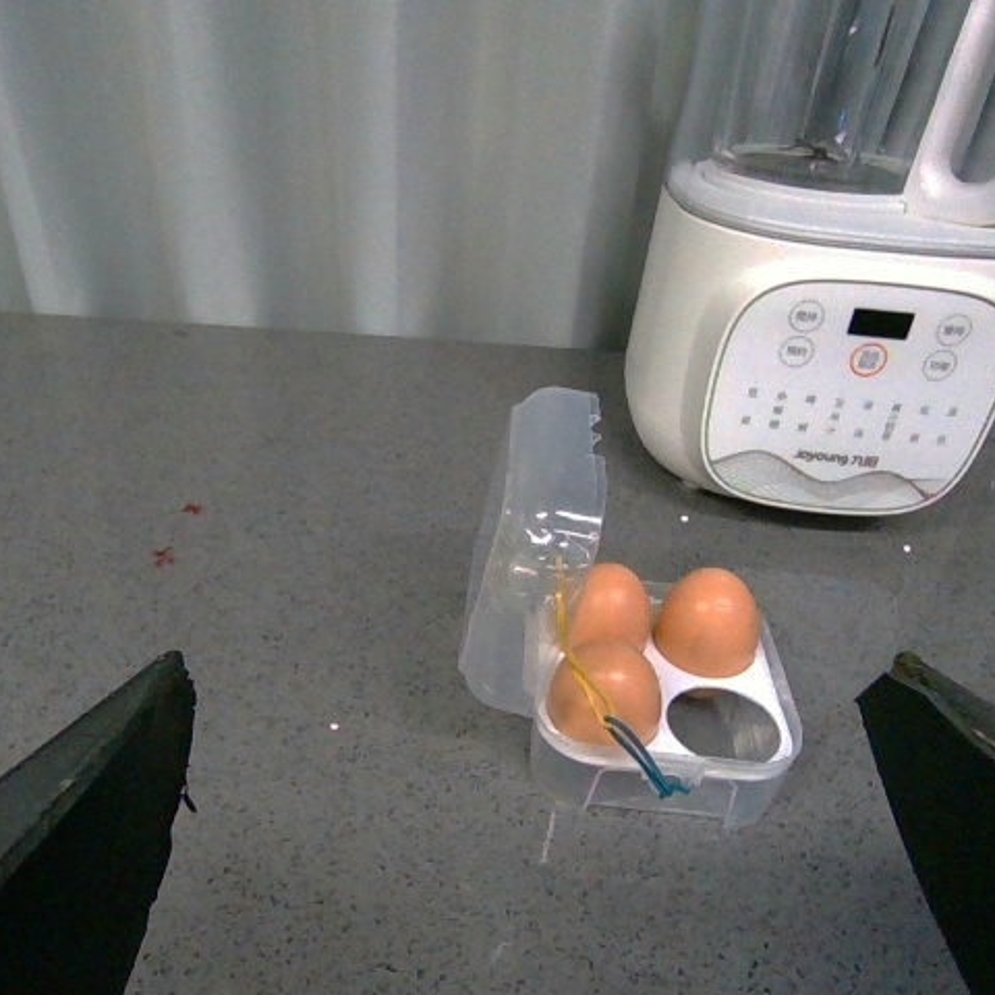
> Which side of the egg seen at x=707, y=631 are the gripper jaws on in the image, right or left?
Left
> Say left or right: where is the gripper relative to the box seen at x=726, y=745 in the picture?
Left
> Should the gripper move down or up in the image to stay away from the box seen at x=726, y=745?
Up
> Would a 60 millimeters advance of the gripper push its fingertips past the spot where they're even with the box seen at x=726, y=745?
No
